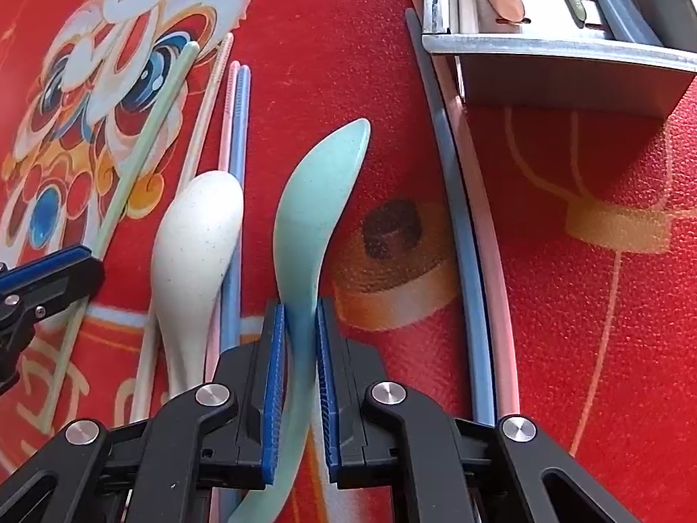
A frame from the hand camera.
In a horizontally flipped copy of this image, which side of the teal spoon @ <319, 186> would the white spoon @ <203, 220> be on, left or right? right
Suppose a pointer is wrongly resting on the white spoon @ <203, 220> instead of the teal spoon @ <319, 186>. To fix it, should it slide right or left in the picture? right
